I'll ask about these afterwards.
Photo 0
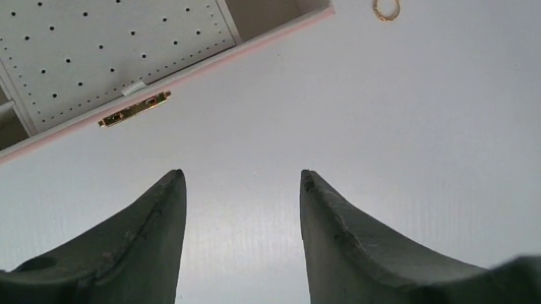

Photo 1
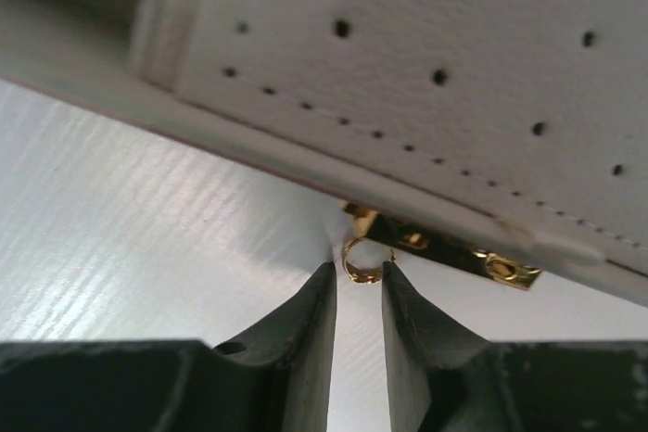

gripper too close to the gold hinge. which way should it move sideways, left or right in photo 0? right
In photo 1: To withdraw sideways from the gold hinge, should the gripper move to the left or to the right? left
